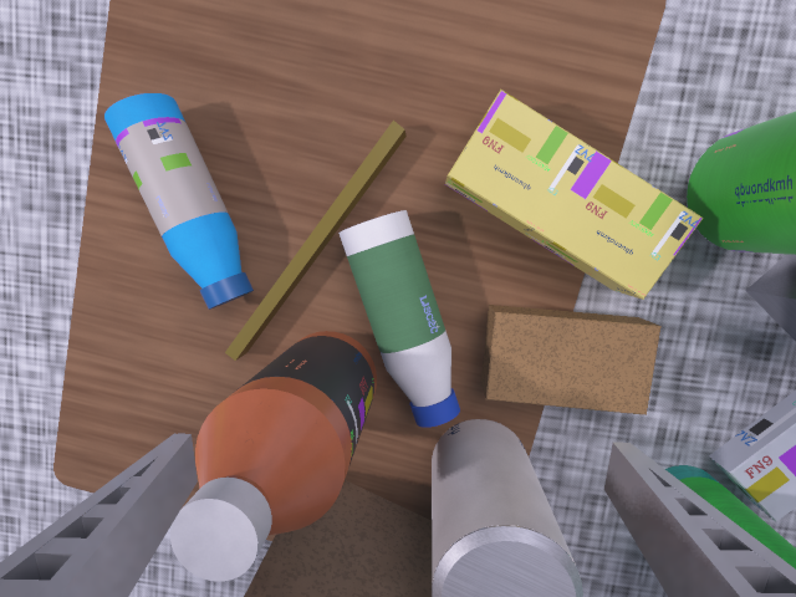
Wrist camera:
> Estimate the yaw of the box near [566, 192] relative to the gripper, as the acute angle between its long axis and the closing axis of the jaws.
31°
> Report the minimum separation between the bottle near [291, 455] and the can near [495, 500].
53 millimeters
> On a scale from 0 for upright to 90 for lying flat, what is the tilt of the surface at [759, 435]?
0°
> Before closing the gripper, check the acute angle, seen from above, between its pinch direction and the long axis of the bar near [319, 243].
54°
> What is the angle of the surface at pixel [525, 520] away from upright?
0°
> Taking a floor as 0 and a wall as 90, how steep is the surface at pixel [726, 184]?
90°
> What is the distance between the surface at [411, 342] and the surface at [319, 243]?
86 millimeters
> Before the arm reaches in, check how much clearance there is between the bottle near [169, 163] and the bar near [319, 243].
9 millimeters
